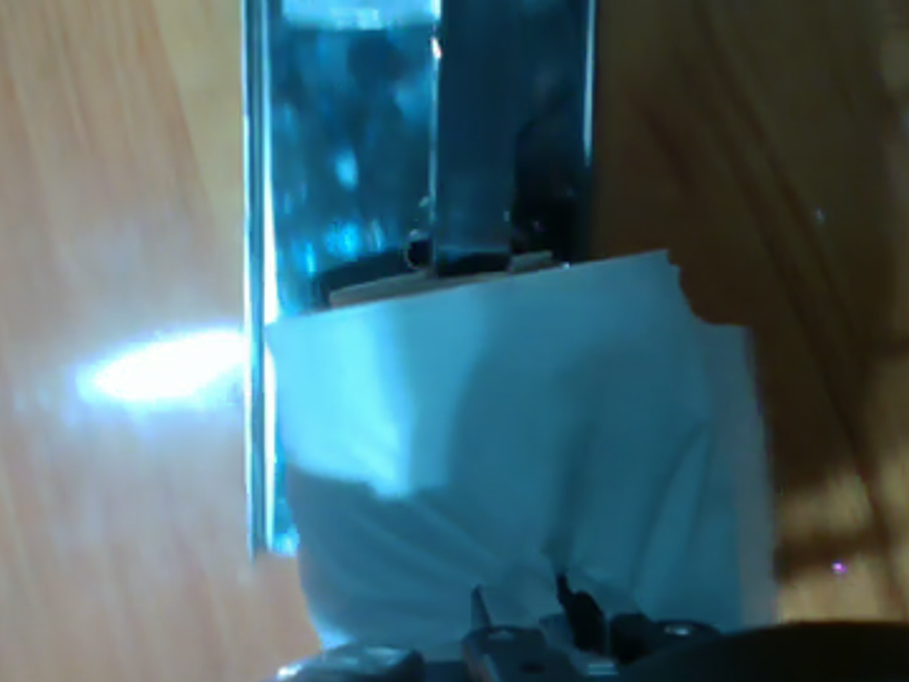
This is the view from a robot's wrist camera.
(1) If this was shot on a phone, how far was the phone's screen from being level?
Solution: 8 deg.
